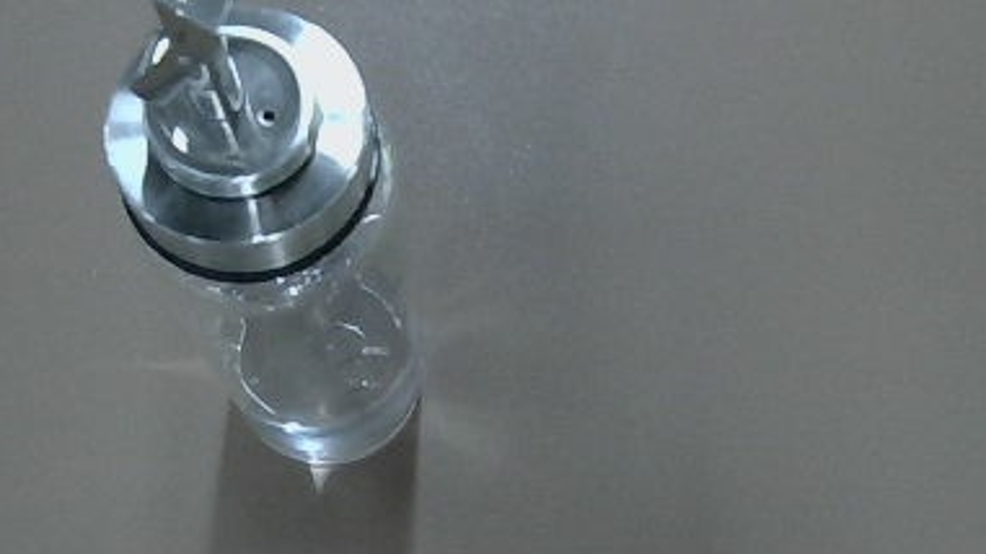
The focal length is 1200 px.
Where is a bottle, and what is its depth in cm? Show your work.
Position in the image: (247, 151)
Endpoints: (145, 241), (385, 145)
Size in the image = √((385 − 145)² + (241 − 145)²) = 258 px
True size ≈ 5.1 cm
Depth = focal length × true size / size in the image = 1200 × 5.1 / 258 = 23.7 cm
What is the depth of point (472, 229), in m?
0.397
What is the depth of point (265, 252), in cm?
22.7
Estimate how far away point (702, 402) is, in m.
0.377
